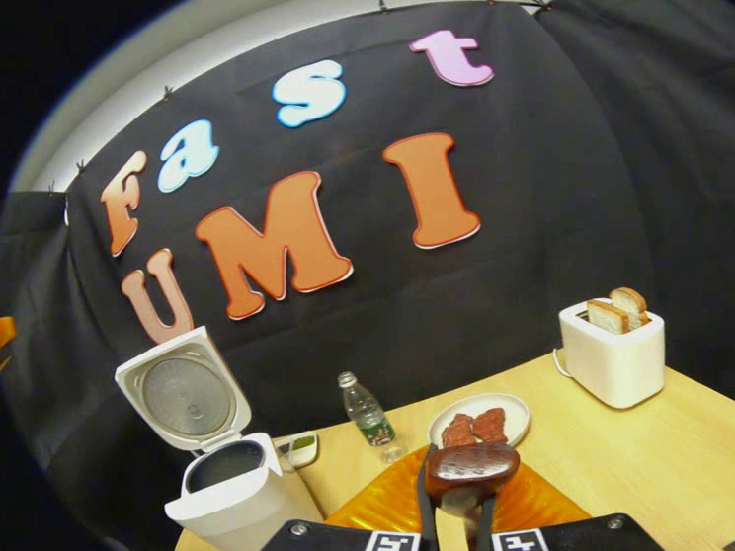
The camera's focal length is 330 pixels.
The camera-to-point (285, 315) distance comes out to 746 mm.
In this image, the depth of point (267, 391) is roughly 765 mm.
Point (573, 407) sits 427 mm from the camera.
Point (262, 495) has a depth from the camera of 297 mm.
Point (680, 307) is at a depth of 521 mm.
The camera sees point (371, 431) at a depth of 511 mm.
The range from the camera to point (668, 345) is 568 mm.
